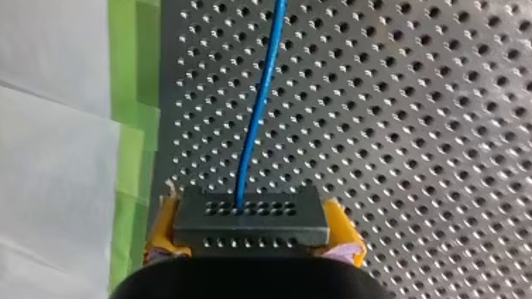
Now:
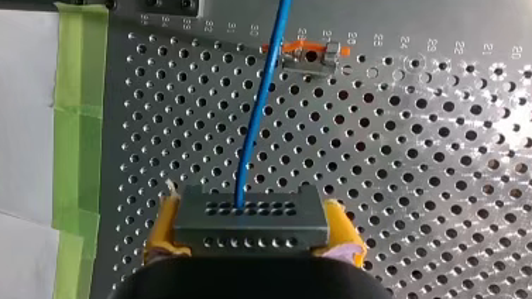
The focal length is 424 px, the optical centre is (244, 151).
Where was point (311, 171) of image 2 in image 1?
[388, 70]
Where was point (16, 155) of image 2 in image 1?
[68, 44]
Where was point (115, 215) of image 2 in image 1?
[173, 109]
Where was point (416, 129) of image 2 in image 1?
[521, 24]
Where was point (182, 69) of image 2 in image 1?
out of view
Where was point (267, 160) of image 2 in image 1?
[340, 56]
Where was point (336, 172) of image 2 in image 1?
[418, 72]
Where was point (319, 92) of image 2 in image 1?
out of view
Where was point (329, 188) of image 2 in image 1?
[406, 89]
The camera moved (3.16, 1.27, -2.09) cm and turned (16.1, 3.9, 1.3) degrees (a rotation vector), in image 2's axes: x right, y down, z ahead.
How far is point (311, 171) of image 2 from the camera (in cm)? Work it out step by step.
In image 1: (388, 70)
Lens distortion: small
Without the rotation = (388, 70) rotated by (-16.1, -3.9, -1.3) degrees = (354, 188)
Shift in x = 354 - 311 = 43 px
Pixels from centre = 354 - 244 = 110 px
Depth = (focal length * move right - pixels from centre * move ahead) / shift = (424 * 3.16 - 110 * (-2.09)) / 43 = (1339.84 - (-229.9)) / 43 = 1569.74 / 43 = 36.5 cm
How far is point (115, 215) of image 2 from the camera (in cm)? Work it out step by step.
In image 1: (173, 109)
Lens distortion: small
Without the rotation = (173, 109) rotated by (-16.1, -3.9, -1.3) degrees = (142, 231)
Shift in x = 142 - 115 = 27 px
Pixels from centre = 142 - 244 = -102 px
Depth = (focal length * move right - pixels from centre * move ahead) / shift = (424 * 3.16 - (-102) * (-2.09)) / 27 = (1339.84 - 213.18) / 27 = 1126.66 / 27 = 41.7 cm
